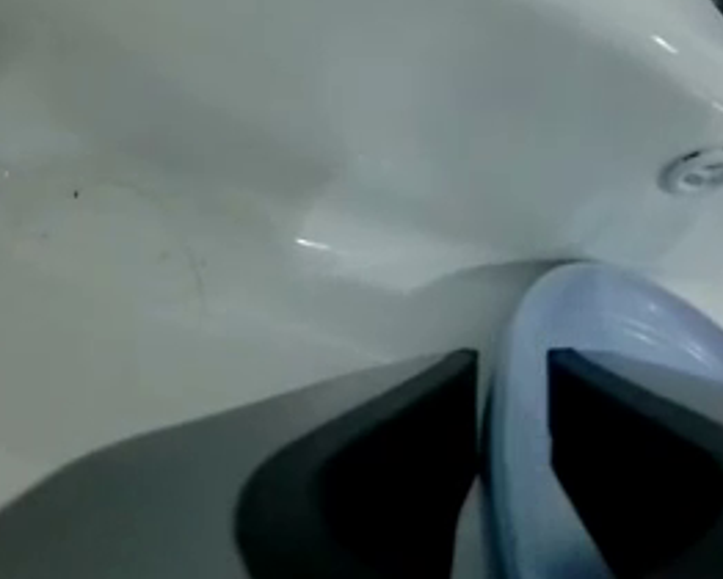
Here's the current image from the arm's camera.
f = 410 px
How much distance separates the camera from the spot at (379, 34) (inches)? 3.1 inches
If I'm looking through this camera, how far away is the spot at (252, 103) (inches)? 3.9 inches
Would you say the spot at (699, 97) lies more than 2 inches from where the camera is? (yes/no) Yes
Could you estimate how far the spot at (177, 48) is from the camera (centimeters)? 8.4 centimeters
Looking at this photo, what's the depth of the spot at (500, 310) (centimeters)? 16.9 centimeters
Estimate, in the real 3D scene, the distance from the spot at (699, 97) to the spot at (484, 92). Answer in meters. 0.067 meters
